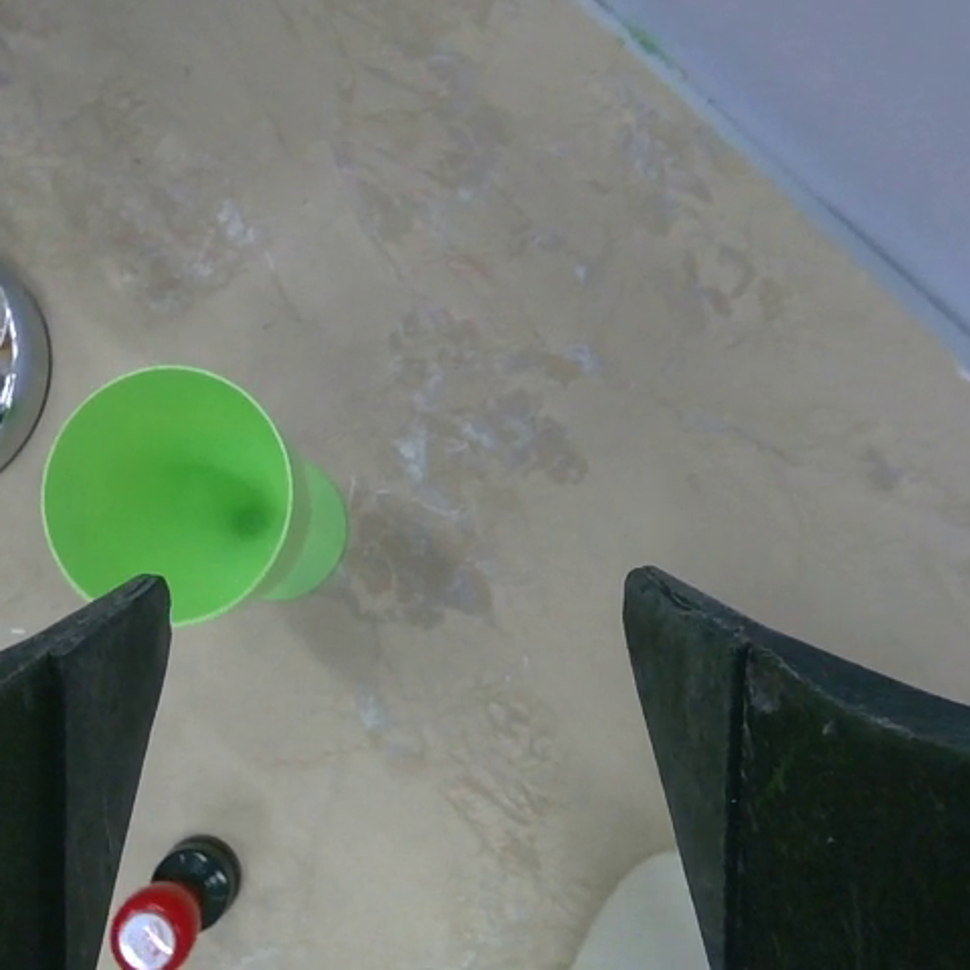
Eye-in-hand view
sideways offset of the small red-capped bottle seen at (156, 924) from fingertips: 99 mm left.
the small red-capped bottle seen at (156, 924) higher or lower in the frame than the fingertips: Lower.
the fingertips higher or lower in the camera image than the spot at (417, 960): Higher.
